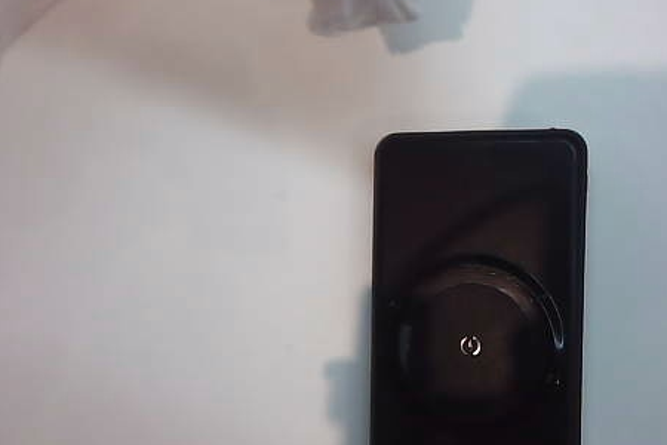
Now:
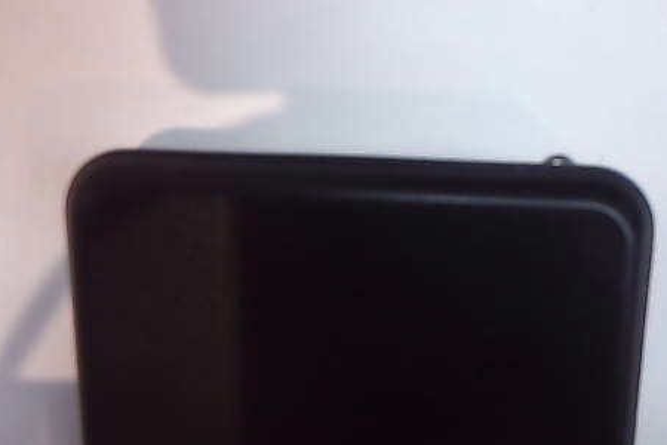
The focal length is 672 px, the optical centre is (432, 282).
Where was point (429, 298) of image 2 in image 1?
[506, 176]
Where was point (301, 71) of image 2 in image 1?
[459, 108]
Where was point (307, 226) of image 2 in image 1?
[463, 153]
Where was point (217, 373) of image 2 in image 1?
[429, 208]
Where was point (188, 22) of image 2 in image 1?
[418, 93]
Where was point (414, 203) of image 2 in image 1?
[500, 143]
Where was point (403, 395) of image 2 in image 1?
[497, 213]
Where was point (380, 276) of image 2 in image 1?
[488, 169]
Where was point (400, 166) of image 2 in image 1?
[496, 131]
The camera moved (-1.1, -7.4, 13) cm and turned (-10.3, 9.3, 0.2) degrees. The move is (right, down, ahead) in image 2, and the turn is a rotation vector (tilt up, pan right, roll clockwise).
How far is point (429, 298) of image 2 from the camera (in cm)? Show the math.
In image 1: (506, 176)
Lens distortion: small
Corrected for the turn = (506, 176) rotated by (10.3, -9.3, -0.2) degrees = (397, 48)
Parallax in y = 48 − 298 = -250 px
Pixels from centre = 48 − 282 = -234 px
Depth = (focal length × move down − pixels from centre × move ahead) ÷ parallax = (672 × (-7.4) − (-234) × 13) ÷ (-250) = (-4972.8 − (-3042)) ÷ (-250) = -1930.8 ÷ (-250) = 7.7 cm
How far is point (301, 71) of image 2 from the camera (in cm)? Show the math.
In image 1: (459, 108)
Lens distortion: small
Corrected for the turn = (459, 108) rotated by (10.3, -9.3, -0.2) degrees = (346, -31)
Parallax in y = -31 − 71 = -102 px
Pixels from centre = -31 − 282 = -313 px
Depth = (focal length × move down − pixels from centre × move ahead) ÷ parallax = (672 × (-7.4) − (-313) × 13) ÷ (-102) = (-4972.8 − (-4069)) ÷ (-102) = -903.8 ÷ (-102) = 8.9 cm
